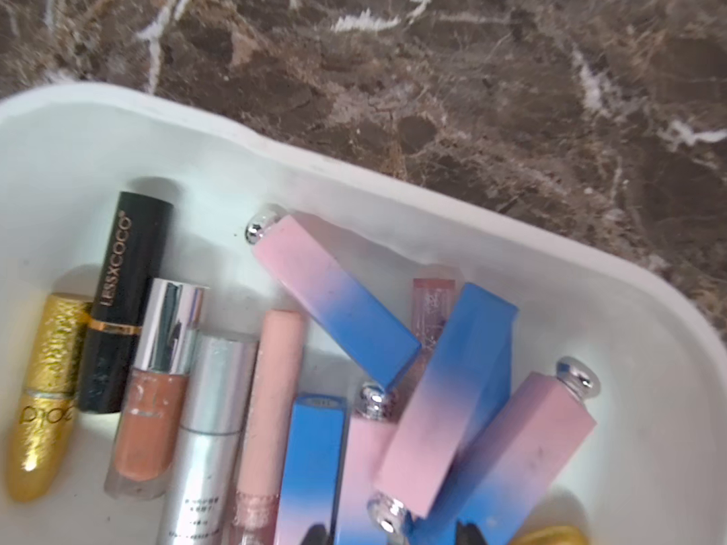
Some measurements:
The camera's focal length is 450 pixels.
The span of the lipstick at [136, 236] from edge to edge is 1.8 centimetres.
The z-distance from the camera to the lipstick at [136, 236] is 17.2 centimetres.
